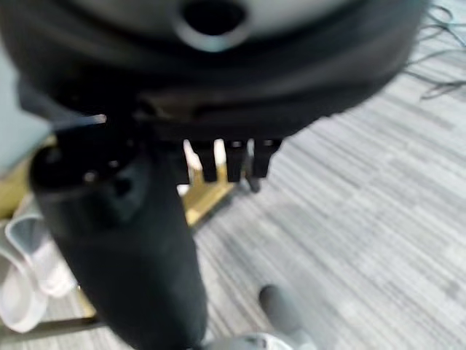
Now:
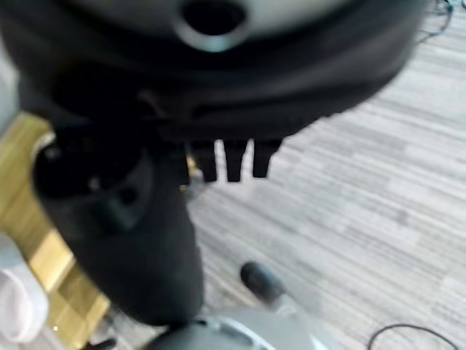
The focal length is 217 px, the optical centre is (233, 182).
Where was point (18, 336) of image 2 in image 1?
[52, 290]
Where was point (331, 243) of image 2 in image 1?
[365, 293]
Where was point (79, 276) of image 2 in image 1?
hidden
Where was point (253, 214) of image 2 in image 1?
[287, 237]
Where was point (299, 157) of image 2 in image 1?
[351, 193]
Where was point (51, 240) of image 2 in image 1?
hidden
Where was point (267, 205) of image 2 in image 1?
[304, 232]
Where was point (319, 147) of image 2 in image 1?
[375, 188]
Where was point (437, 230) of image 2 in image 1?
out of view
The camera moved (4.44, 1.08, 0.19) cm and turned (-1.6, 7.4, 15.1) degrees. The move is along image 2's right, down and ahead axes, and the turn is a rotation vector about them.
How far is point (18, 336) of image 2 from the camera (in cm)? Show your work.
Same point in image 1: (52, 290)
Lens distortion: too large to triangulate
Depth ≈ 34.0 cm
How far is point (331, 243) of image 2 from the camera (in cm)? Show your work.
Same point in image 1: (365, 293)
Lens distortion: small
Corrected for the turn = (365, 293) rotated by (1.6, -7.4, -15.1) degrees = (349, 247)
Parallax in x = 349 − 331 = 18 px
Pixels from centre = 349 − 233 = 116 px
Depth = (focal length × move right − pixels from centre × move ahead) ÷ parallax = (217 × 4.44 − 116 × 0.19) ÷ 18 = (963.48 − 22.04) ÷ 18 = 941.44 ÷ 18 = 52.3 cm
